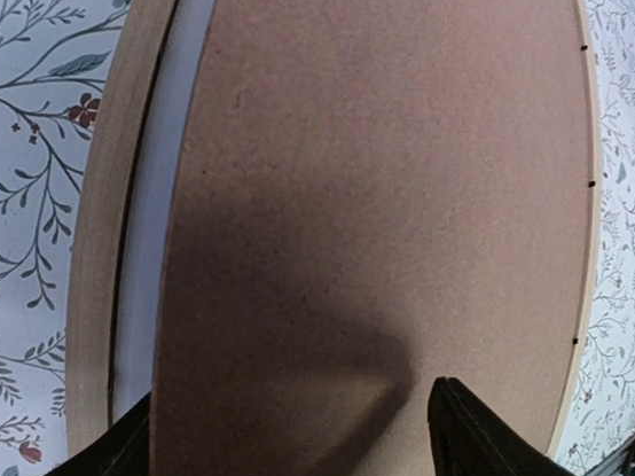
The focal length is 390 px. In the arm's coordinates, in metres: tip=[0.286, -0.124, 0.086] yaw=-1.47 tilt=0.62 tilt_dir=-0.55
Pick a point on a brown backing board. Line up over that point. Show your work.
Brown backing board: pixel (383, 208)
Where the gripper would land: (310, 399)
Error right in the image ~ 0.026 m
Error up in the image ~ 0.051 m
Image right, in the arm's axes = (cos(yaw), sin(yaw)) = (cos(-1.47), sin(-1.47)) = (0.101, -0.995)
Image up, in the arm's axes = (-sin(yaw), cos(yaw)) = (0.995, 0.101)
Move = error right * image right + error up * image up = 0.026 * (0.101, -0.995) + 0.051 * (0.995, 0.101) = (0.053, -0.021) m
New position = tip + move = (0.286, -0.124) + (0.053, -0.021) = (0.339, -0.145) m
Distance to move = sqrt(0.053**2 + (-0.021)**2) = 0.057 m
Lined up before the move (within 0.02 m)? 0.057 >= 0.02, so no
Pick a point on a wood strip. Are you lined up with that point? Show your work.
Wood strip: pixel (581, 12)
Where the gripper would land: (310, 399)
Error right in the image ~ 0.297 m
Error up in the image ~ 0.231 m
Image right, in the arm's axes = (cos(yaw), sin(yaw)) = (cos(-1.47), sin(-1.47)) = (0.101, -0.995)
Image up, in the arm's axes = (-sin(yaw), cos(yaw)) = (0.995, 0.101)
Move = error right * image right + error up * image up = 0.297 * (0.101, -0.995) + 0.231 * (0.995, 0.101) = (0.260, -0.272) m
New position = tip + move = (0.286, -0.124) + (0.260, -0.272) = (0.546, -0.396) m
Distance to move = sqrt(0.260**2 + (-0.272)**2) = 0.376 m
Lined up (within 0.02 m)? 0.376 >= 0.02, so no
